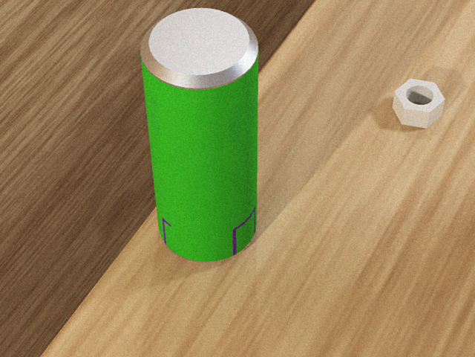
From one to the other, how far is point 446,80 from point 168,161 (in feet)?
0.735

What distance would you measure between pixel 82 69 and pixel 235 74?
47.4cm

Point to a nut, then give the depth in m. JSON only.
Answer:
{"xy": [418, 95], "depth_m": 0.628}

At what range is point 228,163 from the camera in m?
0.496

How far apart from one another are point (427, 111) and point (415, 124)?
13 millimetres

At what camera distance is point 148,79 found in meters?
0.468

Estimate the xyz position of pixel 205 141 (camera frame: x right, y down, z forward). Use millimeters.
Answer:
(-14, -17, 480)

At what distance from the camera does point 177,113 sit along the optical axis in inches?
18.46

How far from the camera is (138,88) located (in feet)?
3.349

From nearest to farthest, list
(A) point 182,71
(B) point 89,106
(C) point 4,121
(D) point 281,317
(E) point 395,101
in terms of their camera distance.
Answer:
(A) point 182,71 < (D) point 281,317 < (E) point 395,101 < (C) point 4,121 < (B) point 89,106

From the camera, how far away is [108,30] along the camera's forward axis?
36.46 inches

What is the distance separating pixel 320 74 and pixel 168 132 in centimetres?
19.2

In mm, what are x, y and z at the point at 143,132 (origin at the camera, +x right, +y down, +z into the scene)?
(-96, -47, 1068)

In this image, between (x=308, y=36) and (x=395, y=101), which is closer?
(x=395, y=101)

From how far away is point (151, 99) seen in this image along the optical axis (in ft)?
1.563

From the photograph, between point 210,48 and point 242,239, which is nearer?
point 210,48

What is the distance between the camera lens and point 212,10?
48.3 cm

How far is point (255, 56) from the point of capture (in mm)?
467
